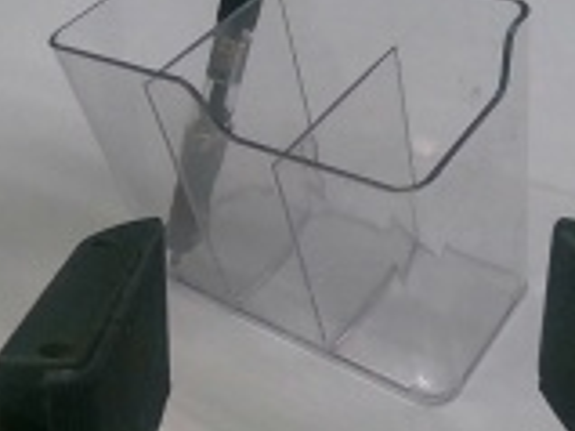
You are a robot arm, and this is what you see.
[request] Let me know the depth of point (x=63, y=429). Measure in centimeters.
[reply] I'd say 6.8 centimeters.
[request] How far is the holder located at (x=395, y=135) located from point (x=48, y=143) (centimeters)?
[reply] 20.6 centimeters
[request] Point (x=424, y=248) is it farther from camera than the holder located at (x=395, y=135)?
[reply] no
